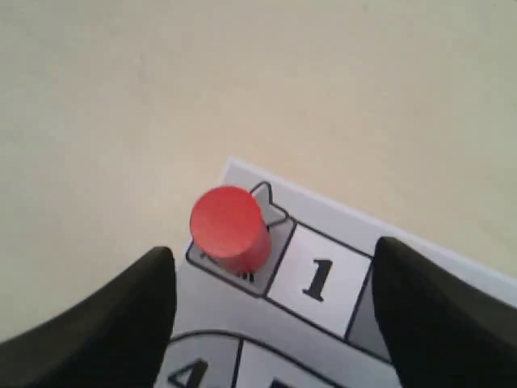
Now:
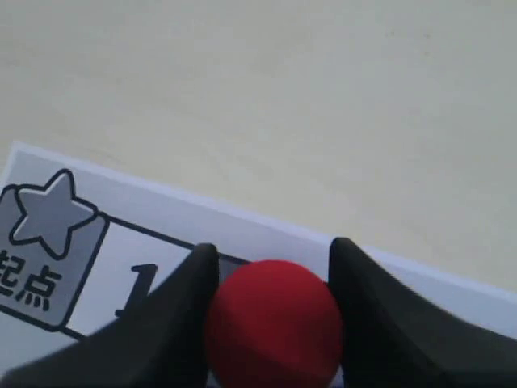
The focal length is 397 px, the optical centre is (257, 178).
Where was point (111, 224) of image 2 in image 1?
[298, 225]
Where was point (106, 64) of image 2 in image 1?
[293, 106]
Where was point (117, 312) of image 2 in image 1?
[304, 290]
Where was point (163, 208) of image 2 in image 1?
[337, 220]
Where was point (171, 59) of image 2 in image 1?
[344, 109]
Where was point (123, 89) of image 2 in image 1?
[306, 127]
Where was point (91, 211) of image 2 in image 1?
[283, 214]
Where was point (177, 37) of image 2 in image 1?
[348, 92]
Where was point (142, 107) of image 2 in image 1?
[321, 142]
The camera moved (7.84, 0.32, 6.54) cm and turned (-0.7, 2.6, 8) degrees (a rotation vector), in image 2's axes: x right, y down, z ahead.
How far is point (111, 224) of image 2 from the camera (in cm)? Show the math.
In image 1: (298, 225)
Lens distortion: small
With the camera's turn undone = (298, 225) rotated by (0.7, -2.6, -8) degrees = (286, 215)
Parallax in x = 286 − 111 = 175 px
Pixels from centre = 286 − 257 = 29 px
Depth = (focal length × move right − pixels from centre × move ahead) / parallax = (397 × 7.84 − 29 × 6.54) / 175 = (3112.48 − 189.66) / 175 = 2922.82 / 175 = 16.7 cm
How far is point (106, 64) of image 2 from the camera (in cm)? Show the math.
In image 1: (293, 106)
Lens distortion: small
With the camera's turn undone = (293, 106) rotated by (0.7, -2.6, -8) degrees = (264, 98)
Parallax in x = 264 − 106 = 158 px
Pixels from centre = 264 − 257 = 7 px
Depth = (focal length × move right − pixels from centre × move ahead) / parallax = (397 × 7.84 − 7 × 6.54) / 158 = (3112.48 − 45.78) / 158 = 3066.7 / 158 = 19.4 cm
